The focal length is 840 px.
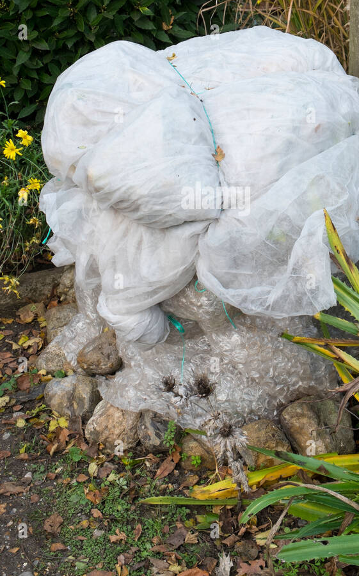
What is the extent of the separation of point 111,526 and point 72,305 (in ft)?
3.69

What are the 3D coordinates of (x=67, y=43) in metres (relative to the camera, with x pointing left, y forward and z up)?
(0.53, 3.92, 1.16)

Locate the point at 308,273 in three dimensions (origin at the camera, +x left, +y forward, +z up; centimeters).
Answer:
(-38, 247, 4)

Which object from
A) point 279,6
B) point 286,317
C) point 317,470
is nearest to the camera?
point 317,470

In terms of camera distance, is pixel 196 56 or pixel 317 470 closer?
pixel 317 470

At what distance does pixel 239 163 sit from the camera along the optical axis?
2.59m

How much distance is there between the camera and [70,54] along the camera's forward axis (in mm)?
3988

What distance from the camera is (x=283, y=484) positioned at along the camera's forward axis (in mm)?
2487

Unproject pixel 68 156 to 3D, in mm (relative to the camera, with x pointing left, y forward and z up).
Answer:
(357, 2694, 423)

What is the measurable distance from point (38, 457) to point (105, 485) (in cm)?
32

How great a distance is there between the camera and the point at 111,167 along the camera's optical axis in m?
2.50

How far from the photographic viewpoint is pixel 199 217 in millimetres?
2581

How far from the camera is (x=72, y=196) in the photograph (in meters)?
2.97

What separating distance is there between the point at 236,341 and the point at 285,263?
1.38 feet

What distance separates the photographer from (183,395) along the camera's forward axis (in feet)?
9.66

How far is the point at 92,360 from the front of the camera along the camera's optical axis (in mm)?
3131

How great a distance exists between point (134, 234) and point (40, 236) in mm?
1104

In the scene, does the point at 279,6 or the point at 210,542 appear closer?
the point at 210,542

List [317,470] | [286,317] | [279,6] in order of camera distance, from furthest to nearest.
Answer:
[279,6] → [286,317] → [317,470]

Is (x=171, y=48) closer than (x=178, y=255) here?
No

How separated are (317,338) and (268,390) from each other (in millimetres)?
428

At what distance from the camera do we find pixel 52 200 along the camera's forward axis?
9.96 feet

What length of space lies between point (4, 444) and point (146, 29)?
2070 mm
